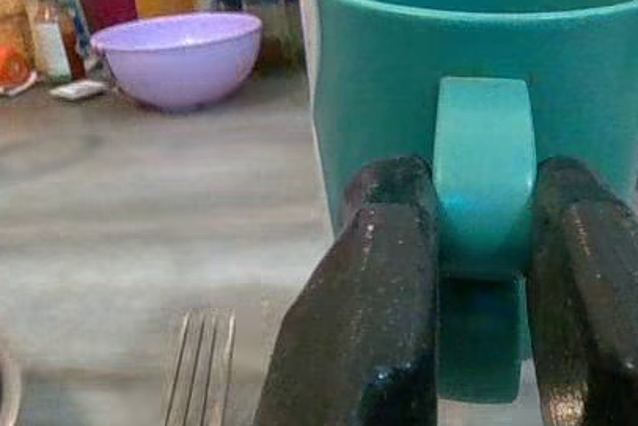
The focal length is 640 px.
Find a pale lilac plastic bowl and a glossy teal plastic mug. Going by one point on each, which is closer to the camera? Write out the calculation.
Pale lilac plastic bowl: at (176, 63), depth ≈ 50.4 cm
Glossy teal plastic mug: at (483, 58), depth ≈ 10.8 cm
Compare the depths: 10.8 < 50.4
Closer: glossy teal plastic mug
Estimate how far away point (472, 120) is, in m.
0.099
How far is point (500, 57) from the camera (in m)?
0.107
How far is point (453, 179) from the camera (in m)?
0.091
